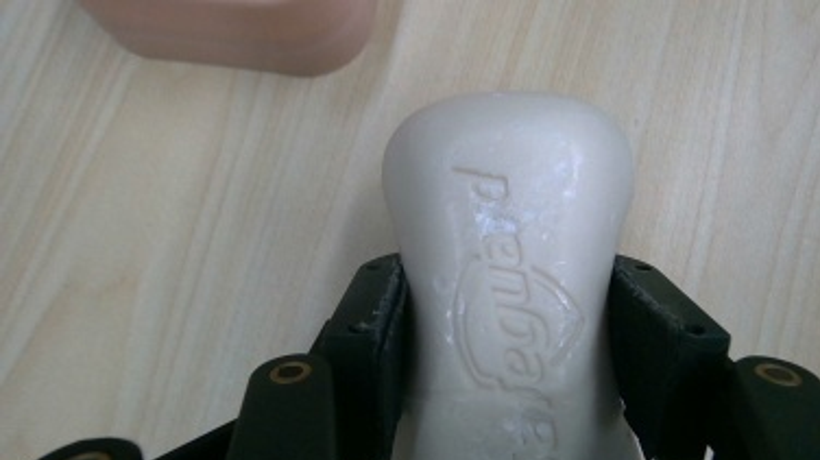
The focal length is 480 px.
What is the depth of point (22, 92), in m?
0.14
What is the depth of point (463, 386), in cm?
7.1
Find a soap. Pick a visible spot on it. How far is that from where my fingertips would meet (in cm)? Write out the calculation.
Where the fingertips would meet: pixel (502, 293), depth: about 11.4 cm
Soap: pixel (291, 38), depth: about 12.5 cm
Ahead = object depth - fingertip depth = 12.5 - 11.4 = 1.1 cm
Right of the fingertips: about -5.5 cm
Down from the fingertips: about -6.7 cm
Straight-line distance = sqrt(ahead^2 + right^2 + down^2) = sqrt(1.1^2 + (-5.5)^2 + (-6.7)^2) = 8.7 cm
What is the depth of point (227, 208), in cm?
14.0
